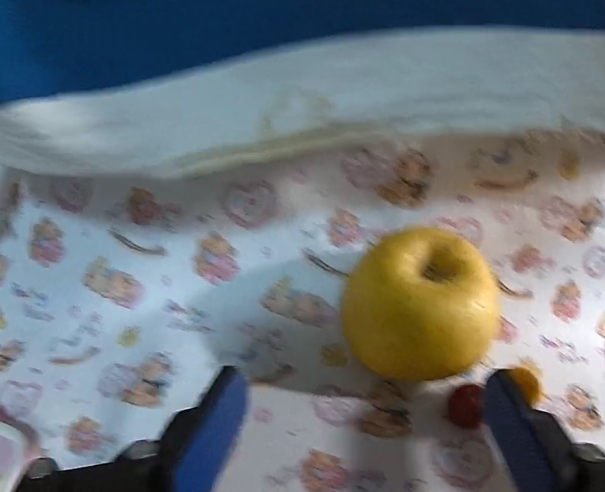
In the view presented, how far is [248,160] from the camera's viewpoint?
0.492ft

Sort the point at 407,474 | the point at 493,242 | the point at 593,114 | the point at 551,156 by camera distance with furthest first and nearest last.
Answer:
the point at 493,242
the point at 551,156
the point at 407,474
the point at 593,114

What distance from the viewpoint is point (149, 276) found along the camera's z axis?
9.81 inches

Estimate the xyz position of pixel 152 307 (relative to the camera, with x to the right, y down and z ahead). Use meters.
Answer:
(-0.102, 0.040, 0.247)

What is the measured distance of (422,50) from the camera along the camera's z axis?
13.2cm

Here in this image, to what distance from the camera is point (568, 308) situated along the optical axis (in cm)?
24.8

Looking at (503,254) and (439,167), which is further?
(503,254)

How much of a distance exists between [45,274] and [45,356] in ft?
0.194

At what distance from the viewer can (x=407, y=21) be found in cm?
12.8

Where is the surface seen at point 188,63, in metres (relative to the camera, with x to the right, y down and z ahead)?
(-0.048, -0.074, 0.141)

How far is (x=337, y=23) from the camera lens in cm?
13.2

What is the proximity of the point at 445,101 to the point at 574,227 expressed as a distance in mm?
160

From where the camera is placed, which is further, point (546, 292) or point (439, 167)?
point (546, 292)

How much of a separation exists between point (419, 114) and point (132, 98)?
0.383ft

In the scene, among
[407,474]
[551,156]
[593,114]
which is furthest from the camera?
[551,156]

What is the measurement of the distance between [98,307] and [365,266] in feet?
0.616

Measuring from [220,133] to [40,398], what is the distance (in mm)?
188

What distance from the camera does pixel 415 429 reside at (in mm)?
178

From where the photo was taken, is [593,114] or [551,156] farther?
[551,156]

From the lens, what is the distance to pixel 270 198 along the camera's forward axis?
0.233m

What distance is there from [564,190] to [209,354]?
0.243m

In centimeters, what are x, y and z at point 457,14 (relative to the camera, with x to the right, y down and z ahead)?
(5.6, -9.2, 12.3)

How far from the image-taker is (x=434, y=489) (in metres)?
0.148
